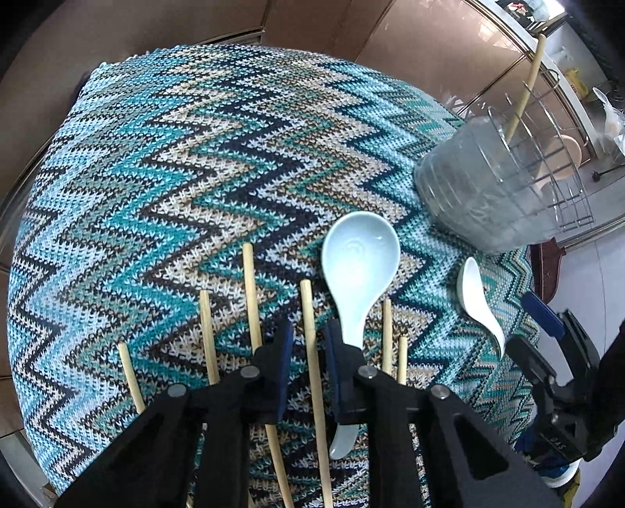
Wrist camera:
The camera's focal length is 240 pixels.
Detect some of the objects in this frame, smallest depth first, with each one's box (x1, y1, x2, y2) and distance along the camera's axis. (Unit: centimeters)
wooden chopstick: [117, 341, 193, 508], 9.0 cm
wooden chopstick: [199, 290, 256, 508], 11.0 cm
wooden chopstick: [300, 279, 333, 508], 13.2 cm
white ceramic spoon: [321, 211, 400, 460], 13.2 cm
wooden chopstick: [382, 299, 393, 375], 13.6 cm
wooden chopstick: [397, 336, 407, 385], 13.7 cm
white ceramic spoon: [457, 257, 505, 359], 16.2 cm

